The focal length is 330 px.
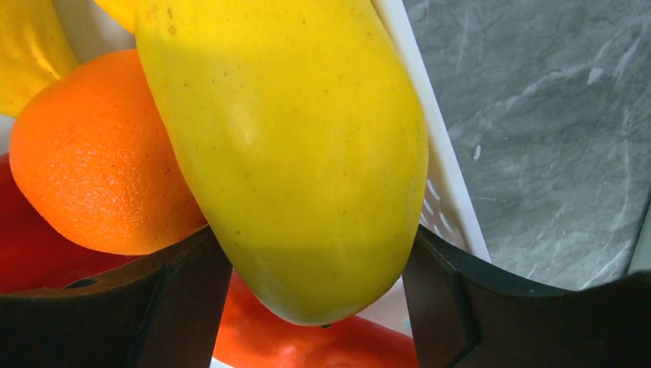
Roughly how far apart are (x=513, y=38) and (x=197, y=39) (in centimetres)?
16.5

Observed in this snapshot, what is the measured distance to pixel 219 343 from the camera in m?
0.157

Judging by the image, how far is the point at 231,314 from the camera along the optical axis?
158mm

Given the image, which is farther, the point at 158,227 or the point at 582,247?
the point at 582,247

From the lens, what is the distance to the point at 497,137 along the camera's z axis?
0.620ft

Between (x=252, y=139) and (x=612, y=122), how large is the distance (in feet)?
0.722

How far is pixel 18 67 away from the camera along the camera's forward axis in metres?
0.114

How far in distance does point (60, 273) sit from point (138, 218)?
0.135ft

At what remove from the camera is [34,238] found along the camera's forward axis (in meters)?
0.114

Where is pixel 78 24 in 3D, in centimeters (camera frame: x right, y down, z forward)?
(-10.7, -6.7, 13.9)

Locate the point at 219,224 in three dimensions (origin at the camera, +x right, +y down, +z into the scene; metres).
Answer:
(-0.030, 0.011, 0.089)

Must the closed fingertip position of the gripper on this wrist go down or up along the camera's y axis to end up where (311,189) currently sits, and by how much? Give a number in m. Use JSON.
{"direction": "up", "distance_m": 0.017}

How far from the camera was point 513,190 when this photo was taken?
0.203m

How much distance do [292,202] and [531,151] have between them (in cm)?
17.3

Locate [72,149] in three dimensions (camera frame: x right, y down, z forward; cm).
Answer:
(-7.8, -1.0, 9.9)

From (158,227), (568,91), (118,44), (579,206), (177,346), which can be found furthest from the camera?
(579,206)

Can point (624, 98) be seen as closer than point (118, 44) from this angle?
No

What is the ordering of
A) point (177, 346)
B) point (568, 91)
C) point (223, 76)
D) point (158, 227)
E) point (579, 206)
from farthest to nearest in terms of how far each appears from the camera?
point (579, 206) > point (568, 91) > point (158, 227) > point (177, 346) > point (223, 76)

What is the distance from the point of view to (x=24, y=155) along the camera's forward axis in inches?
3.96

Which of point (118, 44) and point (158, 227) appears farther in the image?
point (118, 44)

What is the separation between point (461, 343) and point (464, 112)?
0.445ft

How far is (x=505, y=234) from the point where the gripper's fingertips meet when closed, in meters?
0.136

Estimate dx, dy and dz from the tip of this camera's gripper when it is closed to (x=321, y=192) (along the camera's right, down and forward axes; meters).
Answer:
(0.003, -0.016, -0.071)

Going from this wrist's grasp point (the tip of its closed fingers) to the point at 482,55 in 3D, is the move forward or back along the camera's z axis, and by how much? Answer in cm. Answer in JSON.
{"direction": "forward", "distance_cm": 2.2}

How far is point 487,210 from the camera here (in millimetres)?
206

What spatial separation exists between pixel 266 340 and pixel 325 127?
0.387 ft

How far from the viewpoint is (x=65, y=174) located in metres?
0.100
